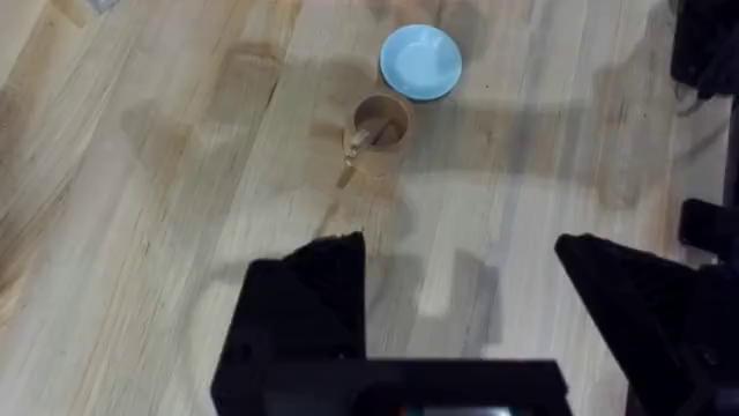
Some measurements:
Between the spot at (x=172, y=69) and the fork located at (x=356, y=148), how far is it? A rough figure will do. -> 20 centimetres
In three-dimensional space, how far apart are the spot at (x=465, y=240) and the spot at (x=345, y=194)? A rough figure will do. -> 12 centimetres
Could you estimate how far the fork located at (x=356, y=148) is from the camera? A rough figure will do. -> 34 centimetres
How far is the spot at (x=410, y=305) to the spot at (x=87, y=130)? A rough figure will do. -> 33 centimetres
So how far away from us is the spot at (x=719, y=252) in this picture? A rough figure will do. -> 39 centimetres
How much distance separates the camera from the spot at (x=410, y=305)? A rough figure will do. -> 36 centimetres
